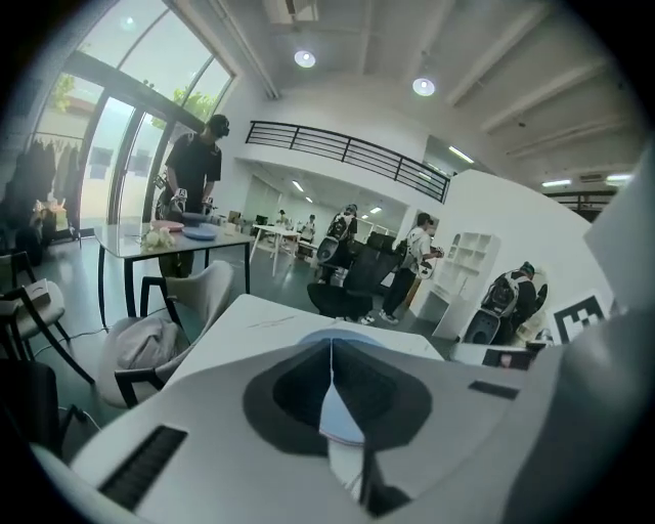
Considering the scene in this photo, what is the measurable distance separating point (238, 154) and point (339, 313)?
16.804 feet

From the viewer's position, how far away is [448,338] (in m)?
2.035

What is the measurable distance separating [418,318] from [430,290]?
59.1 centimetres

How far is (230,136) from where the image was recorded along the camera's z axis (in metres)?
3.055

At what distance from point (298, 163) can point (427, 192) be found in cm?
354.9

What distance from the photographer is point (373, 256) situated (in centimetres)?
148.6

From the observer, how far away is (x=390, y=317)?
2222mm

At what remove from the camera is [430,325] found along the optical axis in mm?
2435

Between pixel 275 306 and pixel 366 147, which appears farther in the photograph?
pixel 366 147

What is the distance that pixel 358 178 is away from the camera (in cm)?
355.3

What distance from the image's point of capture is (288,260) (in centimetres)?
378.2

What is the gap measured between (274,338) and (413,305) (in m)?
3.287

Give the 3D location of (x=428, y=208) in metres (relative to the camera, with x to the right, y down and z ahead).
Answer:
(2.660, -1.478, 3.505)

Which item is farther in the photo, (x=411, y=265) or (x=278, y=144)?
(x=278, y=144)

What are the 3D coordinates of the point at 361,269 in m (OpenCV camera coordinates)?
(0.350, 0.053, 1.526)

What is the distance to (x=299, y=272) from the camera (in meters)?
3.202
